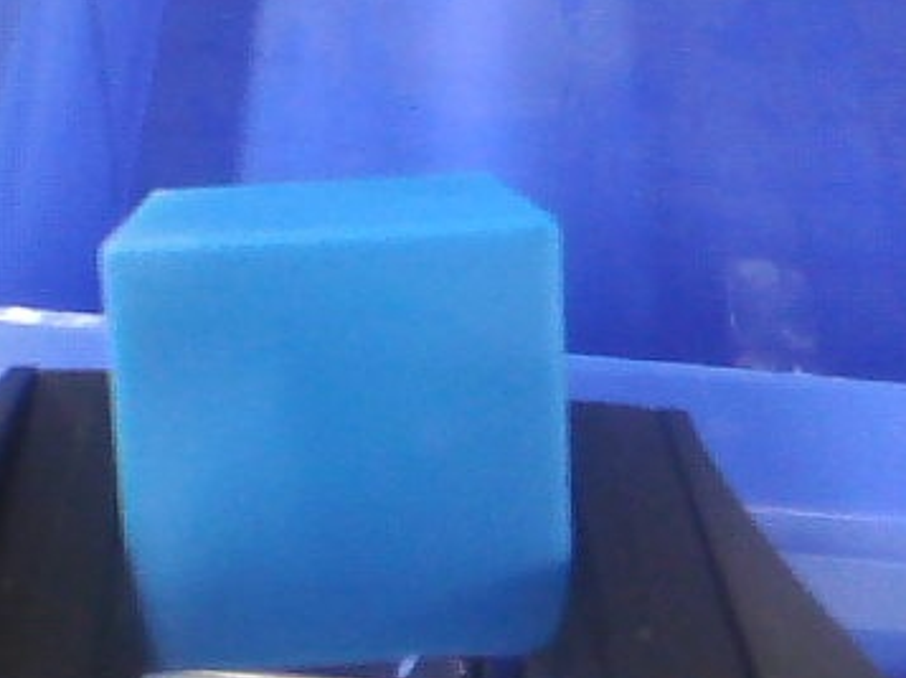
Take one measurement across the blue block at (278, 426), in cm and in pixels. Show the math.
Physical size ~ 3.4 cm
Endpoints: (116, 435), (567, 411)
Apparent size = sqrt((567 - 116)**2 + (435 - 411)**2) = 452 px
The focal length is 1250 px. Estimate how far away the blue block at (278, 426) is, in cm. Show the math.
Depth = focal length * physical size / apparent size = 1250 * 3.4 / 452 = 9.4 cm
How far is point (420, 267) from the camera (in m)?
0.093
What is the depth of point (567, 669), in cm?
9.3
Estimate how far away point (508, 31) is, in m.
0.443
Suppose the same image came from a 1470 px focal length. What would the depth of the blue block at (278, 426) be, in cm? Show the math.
Depth = focal length * physical size / apparent size = 1470 * 3.4 / 452 = 11.1 cm
